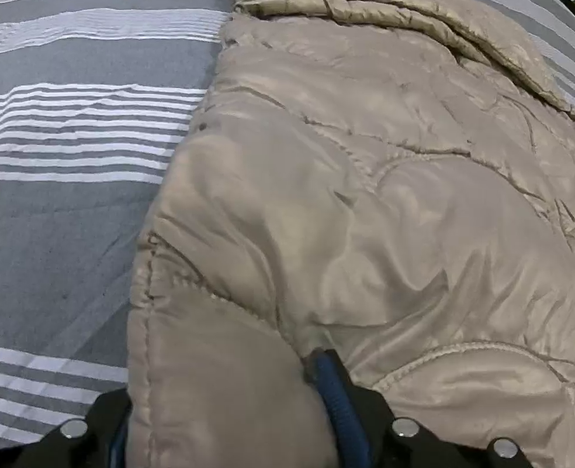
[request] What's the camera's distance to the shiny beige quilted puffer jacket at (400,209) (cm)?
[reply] about 12.9 cm
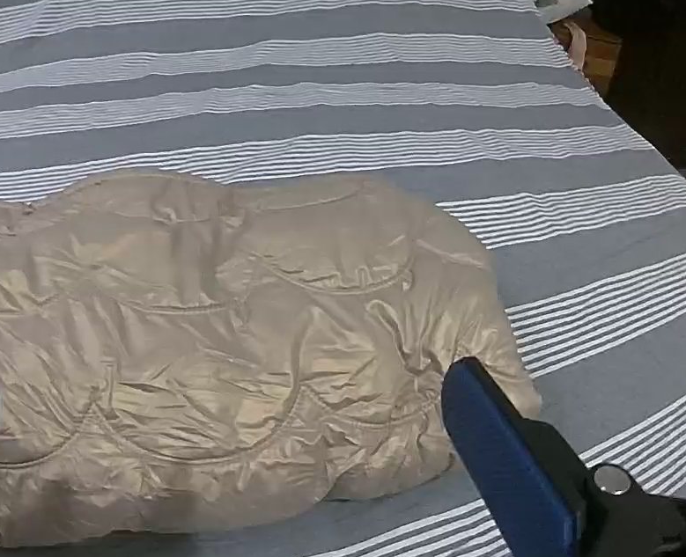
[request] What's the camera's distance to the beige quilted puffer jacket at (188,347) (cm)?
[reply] about 30.9 cm
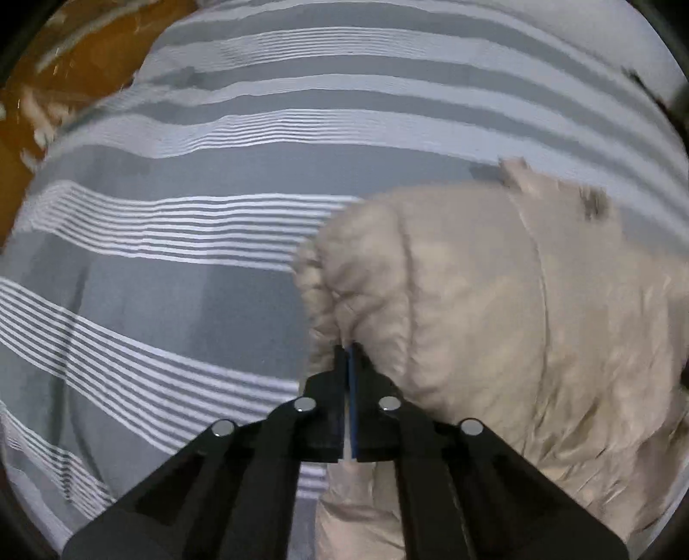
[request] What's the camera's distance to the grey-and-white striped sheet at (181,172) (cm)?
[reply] about 27.8 cm
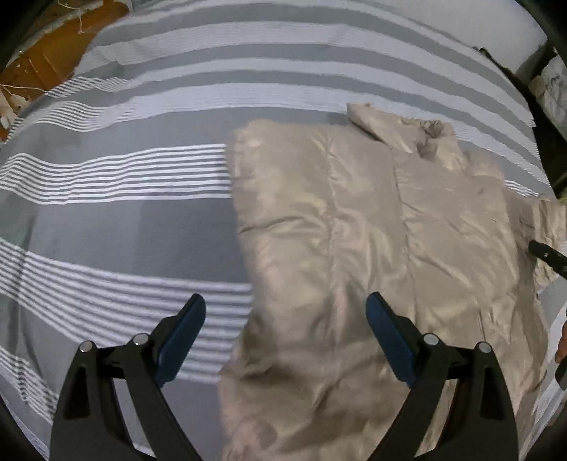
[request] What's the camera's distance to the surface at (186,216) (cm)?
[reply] about 20.6 cm
